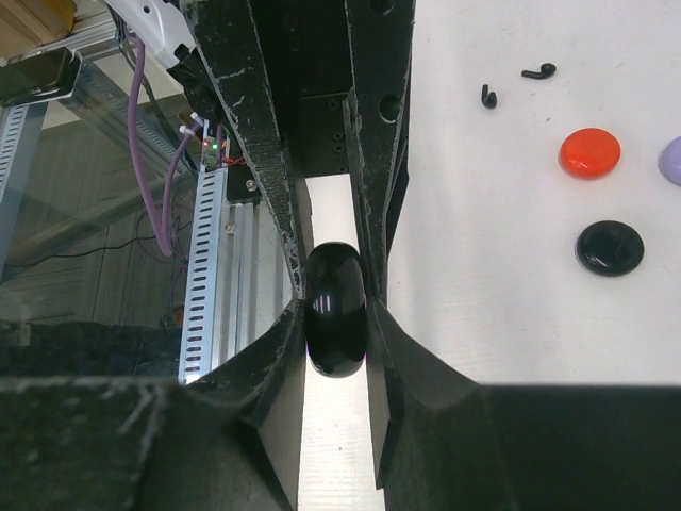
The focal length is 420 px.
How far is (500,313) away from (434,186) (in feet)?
0.467

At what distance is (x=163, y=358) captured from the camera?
46.4 cm

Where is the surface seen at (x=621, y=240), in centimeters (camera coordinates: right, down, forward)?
(23.2, -1.5, 34.0)

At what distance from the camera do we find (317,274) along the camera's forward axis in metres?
0.138

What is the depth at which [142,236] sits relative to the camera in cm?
55.3

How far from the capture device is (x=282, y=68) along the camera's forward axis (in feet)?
0.494

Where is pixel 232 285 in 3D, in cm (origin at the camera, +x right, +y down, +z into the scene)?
(-12.0, 3.0, 45.3)

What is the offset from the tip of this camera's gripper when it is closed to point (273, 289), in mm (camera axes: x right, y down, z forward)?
(-71, 15, 291)

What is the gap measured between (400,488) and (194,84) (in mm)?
403

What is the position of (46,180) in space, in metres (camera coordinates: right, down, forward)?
(-0.461, -0.122, 0.639)

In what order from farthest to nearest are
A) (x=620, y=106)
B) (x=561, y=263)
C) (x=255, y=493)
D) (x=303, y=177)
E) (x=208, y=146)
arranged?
1. (x=208, y=146)
2. (x=620, y=106)
3. (x=561, y=263)
4. (x=303, y=177)
5. (x=255, y=493)

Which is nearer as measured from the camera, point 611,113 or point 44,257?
point 611,113

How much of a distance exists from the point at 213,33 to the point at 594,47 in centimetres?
45.2

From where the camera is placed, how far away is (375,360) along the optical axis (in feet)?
0.340

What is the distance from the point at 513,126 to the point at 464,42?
130 millimetres

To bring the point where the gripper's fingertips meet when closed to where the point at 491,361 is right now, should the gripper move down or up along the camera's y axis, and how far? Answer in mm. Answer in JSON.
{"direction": "down", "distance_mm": 71}

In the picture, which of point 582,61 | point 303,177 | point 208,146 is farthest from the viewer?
point 208,146

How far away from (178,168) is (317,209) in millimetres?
214

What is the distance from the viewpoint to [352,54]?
0.132m

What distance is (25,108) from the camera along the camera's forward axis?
669 millimetres

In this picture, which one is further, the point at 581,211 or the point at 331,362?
the point at 581,211

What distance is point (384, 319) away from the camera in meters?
0.120

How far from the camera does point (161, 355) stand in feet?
1.533

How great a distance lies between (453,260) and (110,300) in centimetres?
43.2

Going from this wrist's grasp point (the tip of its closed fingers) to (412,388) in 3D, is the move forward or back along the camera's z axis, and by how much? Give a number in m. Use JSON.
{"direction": "back", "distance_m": 0.078}

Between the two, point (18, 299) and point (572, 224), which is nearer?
point (572, 224)

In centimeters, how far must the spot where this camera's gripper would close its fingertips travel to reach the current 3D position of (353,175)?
4.9
